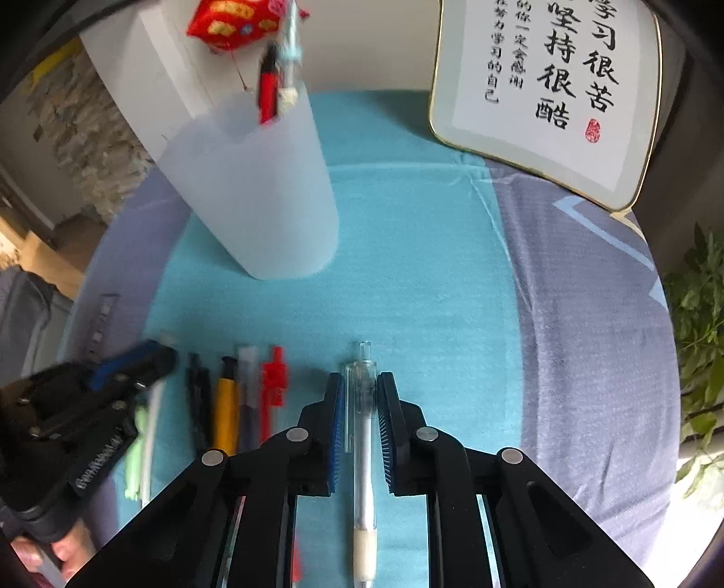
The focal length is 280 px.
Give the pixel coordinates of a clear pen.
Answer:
(362, 407)

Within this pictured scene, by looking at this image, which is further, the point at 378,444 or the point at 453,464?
the point at 378,444

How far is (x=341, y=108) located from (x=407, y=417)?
312 mm

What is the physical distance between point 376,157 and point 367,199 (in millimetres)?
51

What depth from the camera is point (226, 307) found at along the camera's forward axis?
0.163 meters

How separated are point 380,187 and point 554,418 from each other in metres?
0.182

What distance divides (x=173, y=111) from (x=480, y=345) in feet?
2.453

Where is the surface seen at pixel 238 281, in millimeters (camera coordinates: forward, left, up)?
(170, 80, 18)

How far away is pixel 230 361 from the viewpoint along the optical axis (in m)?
0.141

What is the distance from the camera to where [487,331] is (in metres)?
0.134

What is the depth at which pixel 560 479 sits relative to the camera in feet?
0.306

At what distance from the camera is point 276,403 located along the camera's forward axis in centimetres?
12.9

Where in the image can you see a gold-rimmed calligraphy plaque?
[543,81]

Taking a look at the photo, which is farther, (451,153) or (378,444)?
(451,153)

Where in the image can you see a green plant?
(697, 343)

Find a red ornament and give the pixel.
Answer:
[235,22]

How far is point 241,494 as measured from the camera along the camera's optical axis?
6.0 centimetres

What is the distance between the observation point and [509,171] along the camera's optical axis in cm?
17.7

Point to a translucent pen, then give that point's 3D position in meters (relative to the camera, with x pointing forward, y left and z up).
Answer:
(248, 388), at (0.134, 0.059, -0.042)

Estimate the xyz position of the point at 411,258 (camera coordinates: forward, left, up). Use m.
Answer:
(0.158, -0.030, 0.029)

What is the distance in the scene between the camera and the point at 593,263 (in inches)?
5.45

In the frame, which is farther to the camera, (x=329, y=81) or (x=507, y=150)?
(x=329, y=81)
